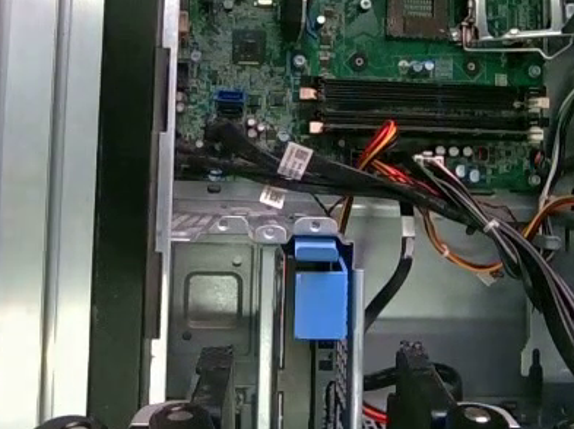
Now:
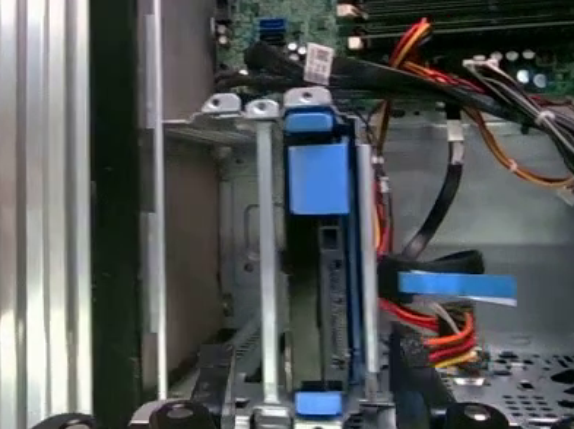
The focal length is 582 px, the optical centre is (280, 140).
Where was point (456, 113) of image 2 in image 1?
[409, 209]
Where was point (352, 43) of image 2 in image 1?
[313, 127]
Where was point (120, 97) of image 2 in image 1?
[131, 219]
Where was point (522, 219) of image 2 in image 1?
[445, 295]
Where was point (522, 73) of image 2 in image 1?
[460, 168]
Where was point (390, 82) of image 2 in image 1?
[358, 183]
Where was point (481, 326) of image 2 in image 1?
hidden
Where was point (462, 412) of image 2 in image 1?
on the gripper
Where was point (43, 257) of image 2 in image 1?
out of view
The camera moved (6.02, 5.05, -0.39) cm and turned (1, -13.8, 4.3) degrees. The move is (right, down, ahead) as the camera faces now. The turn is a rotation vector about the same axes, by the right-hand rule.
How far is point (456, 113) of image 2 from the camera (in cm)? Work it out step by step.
In image 1: (409, 209)
Lens distortion: small
With the camera's turn undone = (409, 209) rotated by (-1, 13.8, -4.3) degrees = (574, 210)
Shift in x = 574 - 456 = 118 px
Pixels from centre = 574 - 280 = 294 px
Depth = (focal length * move right - pixels from centre * move ahead) / shift = (582 * 6.02 - 294 * (-0.39)) / 118 = (3503.64 - (-114.66)) / 118 = 3618.3 / 118 = 30.7 cm
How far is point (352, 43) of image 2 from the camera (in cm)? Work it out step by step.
In image 1: (313, 127)
Lens distortion: small
With the camera's turn undone = (313, 127) rotated by (-1, 13.8, -4.3) degrees = (458, 129)
Shift in x = 458 - 352 = 106 px
Pixels from centre = 458 - 280 = 178 px
Depth = (focal length * move right - pixels from centre * move ahead) / shift = (582 * 6.02 - 178 * (-0.39)) / 106 = (3503.64 - (-69.42)) / 106 = 3573.06 / 106 = 33.7 cm
